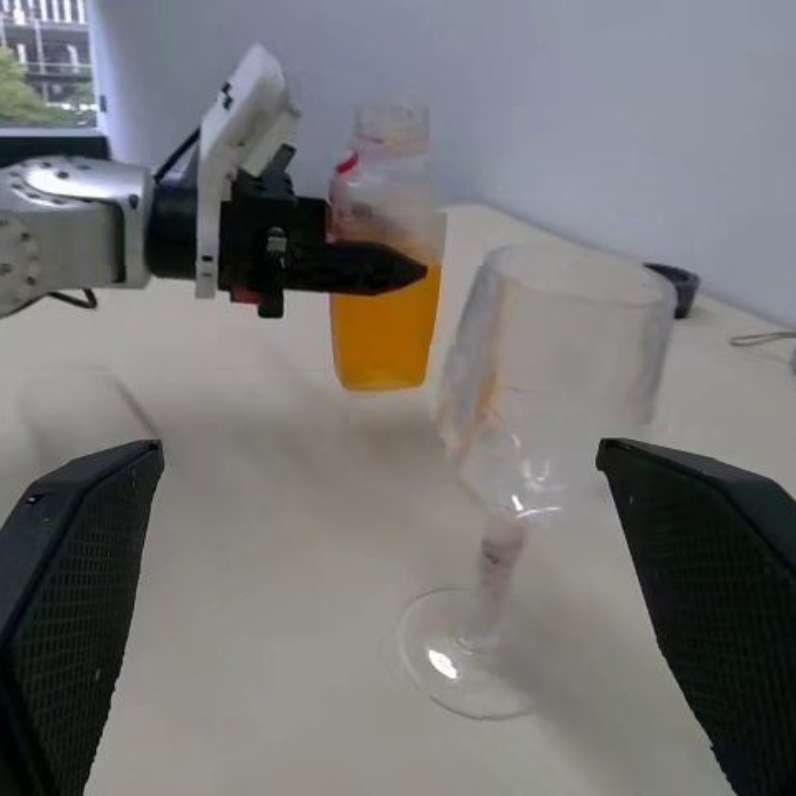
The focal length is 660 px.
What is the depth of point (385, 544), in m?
0.342
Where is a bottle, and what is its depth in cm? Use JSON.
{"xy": [380, 186], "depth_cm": 34.0}
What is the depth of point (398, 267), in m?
0.356
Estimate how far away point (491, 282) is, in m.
0.218
